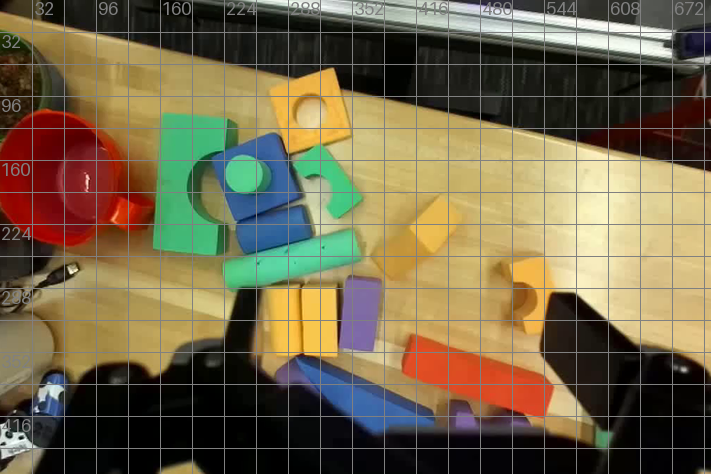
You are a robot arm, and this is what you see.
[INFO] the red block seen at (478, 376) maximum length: 12 cm
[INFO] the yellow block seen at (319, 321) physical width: 3 cm
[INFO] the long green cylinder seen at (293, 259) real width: 3 cm
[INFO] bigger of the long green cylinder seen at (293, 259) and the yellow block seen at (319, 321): the long green cylinder
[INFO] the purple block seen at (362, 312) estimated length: 6 cm
